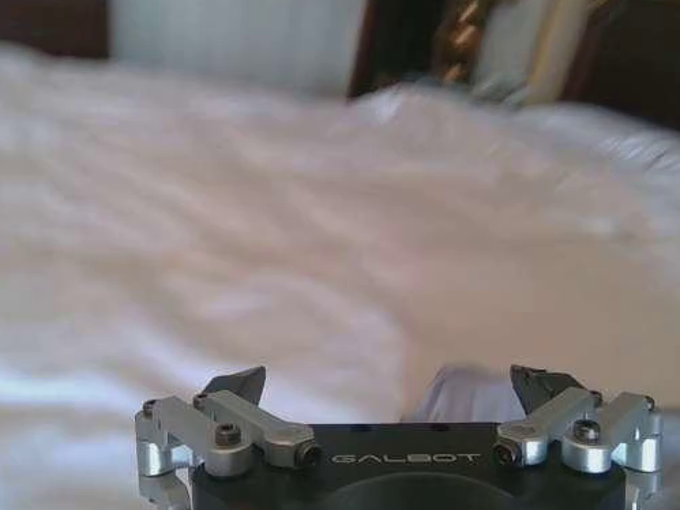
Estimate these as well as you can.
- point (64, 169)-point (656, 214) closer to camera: Point (64, 169).
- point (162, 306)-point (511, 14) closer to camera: Point (162, 306).
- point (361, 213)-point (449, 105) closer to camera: Point (361, 213).
